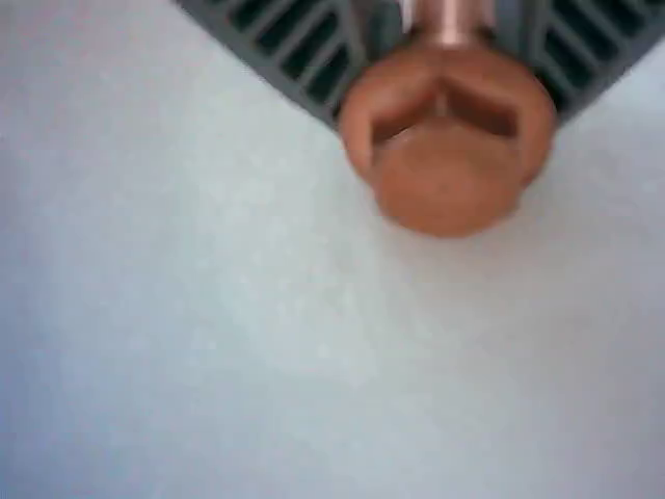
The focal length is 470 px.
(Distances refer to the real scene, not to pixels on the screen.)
As the crow flies, the spot at pixel (162, 204) to the spot at pixel (287, 174) is 2.9 centimetres.
Between the spot at pixel (640, 225) and the spot at pixel (140, 120), the one more in the foreground is the spot at pixel (140, 120).
The depth of the spot at pixel (153, 107) is 9.0 centimetres.
The scene depth at the spot at pixel (16, 34) is 8.5 centimetres.
Along the camera's viewing axis, the spot at pixel (287, 174) is 10.1 centimetres out.
Measured from the camera, the spot at pixel (162, 204) is 10.6 centimetres away.
In camera coordinates, the spot at pixel (217, 115) has a depth of 9.1 centimetres.
The actual distance between the spot at pixel (640, 225) and the spot at pixel (153, 107) is close to 11.3 centimetres.
